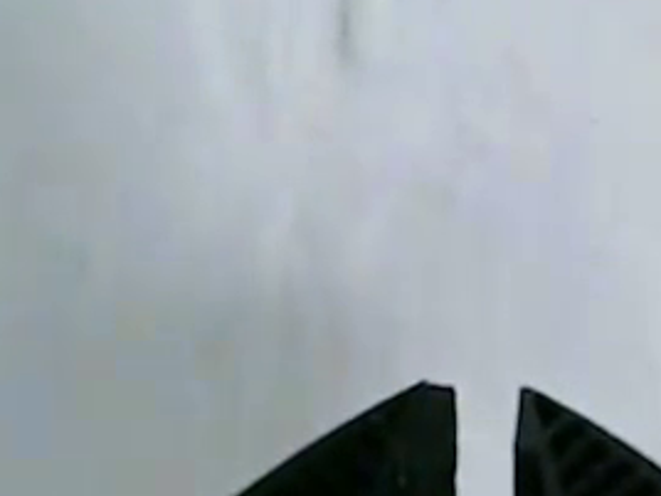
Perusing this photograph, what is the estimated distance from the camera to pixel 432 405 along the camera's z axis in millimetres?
133

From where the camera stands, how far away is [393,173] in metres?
0.197

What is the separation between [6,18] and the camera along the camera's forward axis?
0.758ft

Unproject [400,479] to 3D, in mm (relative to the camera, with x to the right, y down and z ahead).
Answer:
(7, 25, 119)

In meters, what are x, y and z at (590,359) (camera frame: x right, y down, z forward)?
(0.043, 0.018, 0.179)

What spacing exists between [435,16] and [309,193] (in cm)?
3.9

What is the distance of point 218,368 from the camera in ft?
0.668

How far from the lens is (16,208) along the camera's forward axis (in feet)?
0.734

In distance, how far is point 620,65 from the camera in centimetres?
18.4

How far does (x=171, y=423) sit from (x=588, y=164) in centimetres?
8.7

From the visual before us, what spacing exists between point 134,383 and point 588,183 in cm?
8.9

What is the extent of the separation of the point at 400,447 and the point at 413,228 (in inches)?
2.98

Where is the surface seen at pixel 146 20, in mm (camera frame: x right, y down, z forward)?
(-34, -43, 220)

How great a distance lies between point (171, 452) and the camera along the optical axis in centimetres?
20.5

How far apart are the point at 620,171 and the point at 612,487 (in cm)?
8.0

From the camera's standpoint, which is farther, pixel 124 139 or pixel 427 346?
pixel 124 139

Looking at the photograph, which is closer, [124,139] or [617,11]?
[617,11]

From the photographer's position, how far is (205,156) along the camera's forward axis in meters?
0.211

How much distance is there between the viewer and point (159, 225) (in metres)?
0.212

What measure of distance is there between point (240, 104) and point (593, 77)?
0.214 ft
